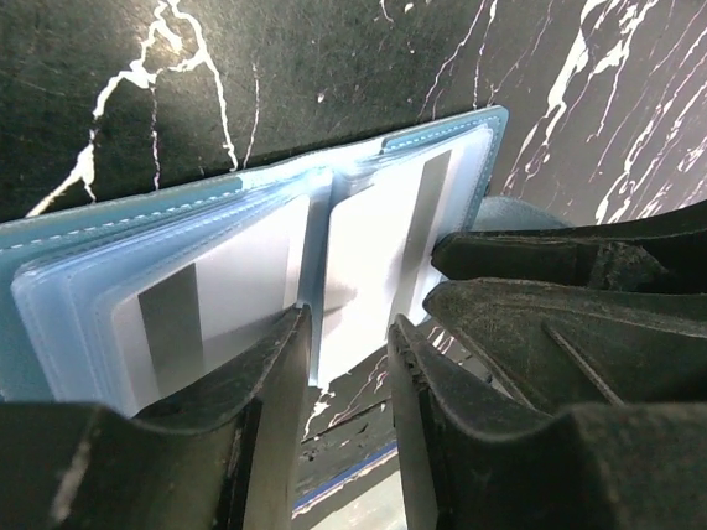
[INFO] estimated depth of point (440, 286) (centimeters): 15
[INFO] lens-to-point (606, 125) distance (centimeters): 23
[INFO] greater camera distance (point (280, 264), point (316, 457)): point (316, 457)
[INFO] point (284, 230) depth from viewpoint (centimeters): 12
